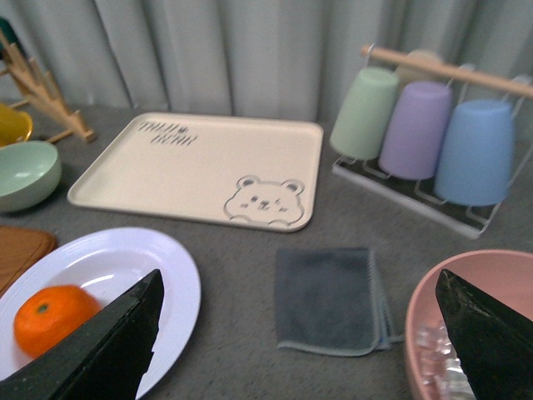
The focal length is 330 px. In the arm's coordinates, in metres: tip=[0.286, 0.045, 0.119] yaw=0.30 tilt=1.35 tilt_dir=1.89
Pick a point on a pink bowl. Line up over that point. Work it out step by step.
Pink bowl: at (507, 280)
Going straight down, the gripper lands: below the picture
Gap right in the picture ≈ 0.200 m
Gap up in the picture ≈ 0.119 m
Picture right, in the arm's axes = (cos(yaw), sin(yaw)) = (cos(0.30), sin(0.30)) = (0.955, 0.296)
Picture up, in the arm's axes = (-sin(yaw), cos(yaw)) = (-0.296, 0.955)
Move = gap right × picture right + gap up × picture up = 0.200 × (0.955, 0.296) + 0.119 × (-0.296, 0.955) = (0.156, 0.173) m
New position = tip + move = (0.286, 0.045) + (0.156, 0.173) = (0.442, 0.218) m
Length of the move = √(0.156² + 0.173²) = 0.233 m
Lined up to begin with (within 0.02 m)? 0.233 ≥ 0.02, so no
